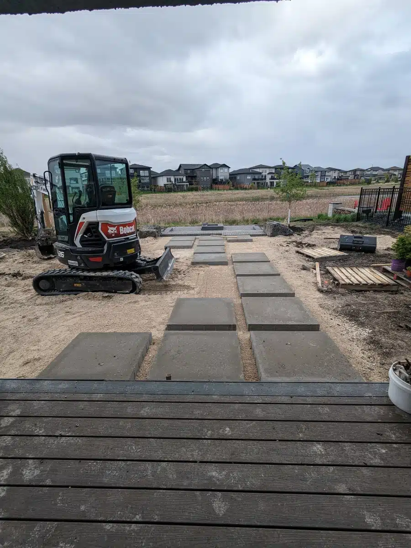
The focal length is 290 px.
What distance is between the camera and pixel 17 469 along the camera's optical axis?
1.64 m

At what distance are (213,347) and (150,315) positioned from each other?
1800 millimetres

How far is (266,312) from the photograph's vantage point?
15.3 ft

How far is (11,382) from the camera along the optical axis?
7.89ft

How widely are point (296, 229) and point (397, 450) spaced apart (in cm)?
1251

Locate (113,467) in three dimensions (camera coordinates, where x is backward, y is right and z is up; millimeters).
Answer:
(-1638, -524, -1101)

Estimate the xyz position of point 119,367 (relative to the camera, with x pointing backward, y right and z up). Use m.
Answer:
(-3.18, -0.95, -1.03)

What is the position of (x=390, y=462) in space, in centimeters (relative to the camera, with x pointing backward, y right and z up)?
(-164, 106, -108)

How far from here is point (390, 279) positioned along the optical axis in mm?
6375

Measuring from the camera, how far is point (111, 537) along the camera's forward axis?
1.31 metres

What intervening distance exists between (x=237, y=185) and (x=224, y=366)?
71371mm

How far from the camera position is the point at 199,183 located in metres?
68.1

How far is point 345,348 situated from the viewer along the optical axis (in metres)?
3.93

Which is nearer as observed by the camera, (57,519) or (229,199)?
(57,519)

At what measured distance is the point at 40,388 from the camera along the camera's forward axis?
2.34 meters

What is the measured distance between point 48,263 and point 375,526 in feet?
32.0

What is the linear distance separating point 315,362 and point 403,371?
4.00 ft

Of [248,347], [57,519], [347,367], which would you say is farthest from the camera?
[248,347]

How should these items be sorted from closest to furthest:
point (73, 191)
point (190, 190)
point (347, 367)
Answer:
point (347, 367) < point (73, 191) < point (190, 190)

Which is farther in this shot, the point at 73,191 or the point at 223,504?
the point at 73,191

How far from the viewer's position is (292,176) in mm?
13836

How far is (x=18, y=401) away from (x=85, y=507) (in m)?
1.13

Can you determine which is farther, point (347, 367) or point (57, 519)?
point (347, 367)
